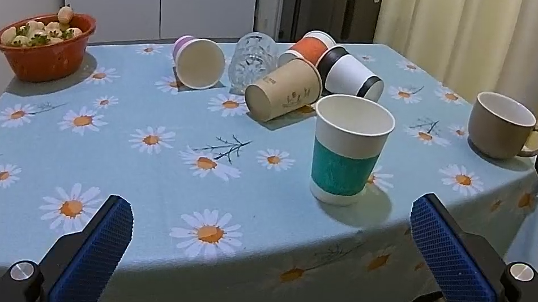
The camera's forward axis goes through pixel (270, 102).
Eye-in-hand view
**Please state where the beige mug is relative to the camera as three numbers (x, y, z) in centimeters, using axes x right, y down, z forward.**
(30.5, 3.2, 39.7)

